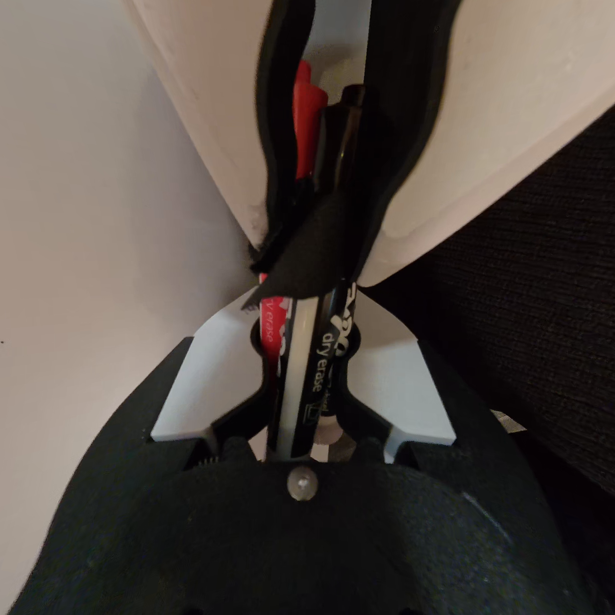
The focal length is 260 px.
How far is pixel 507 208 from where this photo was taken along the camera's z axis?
163mm

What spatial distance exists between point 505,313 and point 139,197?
0.703 feet

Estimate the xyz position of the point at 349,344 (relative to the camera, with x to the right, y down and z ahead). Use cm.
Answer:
(1.7, 1.5, 10.0)

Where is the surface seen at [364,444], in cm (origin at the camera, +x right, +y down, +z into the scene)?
(1.3, 3.2, 6.0)

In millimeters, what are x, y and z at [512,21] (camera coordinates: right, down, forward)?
(22, -31, 28)

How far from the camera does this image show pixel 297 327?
0.075m

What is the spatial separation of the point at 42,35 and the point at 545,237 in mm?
244

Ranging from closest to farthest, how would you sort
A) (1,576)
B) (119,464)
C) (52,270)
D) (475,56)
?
(475,56) → (119,464) → (52,270) → (1,576)

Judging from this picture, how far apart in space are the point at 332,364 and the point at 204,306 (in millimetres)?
87

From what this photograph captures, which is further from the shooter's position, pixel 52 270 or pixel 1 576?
pixel 1 576

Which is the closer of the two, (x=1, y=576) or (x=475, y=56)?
(x=475, y=56)

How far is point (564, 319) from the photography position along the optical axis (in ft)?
0.479

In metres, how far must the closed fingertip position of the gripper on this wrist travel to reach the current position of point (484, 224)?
0.132

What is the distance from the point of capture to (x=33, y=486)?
5.36 inches

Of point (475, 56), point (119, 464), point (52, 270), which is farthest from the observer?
point (52, 270)

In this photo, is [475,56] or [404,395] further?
[404,395]

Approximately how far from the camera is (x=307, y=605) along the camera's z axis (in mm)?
37

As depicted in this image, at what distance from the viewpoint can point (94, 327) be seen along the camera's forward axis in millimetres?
124

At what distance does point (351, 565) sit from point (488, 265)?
185 millimetres

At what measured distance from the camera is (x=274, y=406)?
0.290 feet

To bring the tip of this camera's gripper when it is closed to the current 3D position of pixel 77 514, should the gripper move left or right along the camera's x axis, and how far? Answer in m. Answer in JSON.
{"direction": "left", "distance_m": 0.042}

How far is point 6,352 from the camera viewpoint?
114 millimetres

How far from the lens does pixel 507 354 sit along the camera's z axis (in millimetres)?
167

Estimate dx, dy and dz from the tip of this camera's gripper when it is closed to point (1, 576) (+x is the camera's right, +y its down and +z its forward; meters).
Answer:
(-0.171, 0.160, 0.001)

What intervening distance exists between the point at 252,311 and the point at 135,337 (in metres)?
0.071

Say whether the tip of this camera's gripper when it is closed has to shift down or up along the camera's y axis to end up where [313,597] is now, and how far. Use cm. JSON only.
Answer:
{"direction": "down", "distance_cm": 5.1}

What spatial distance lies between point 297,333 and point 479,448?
2.04 inches
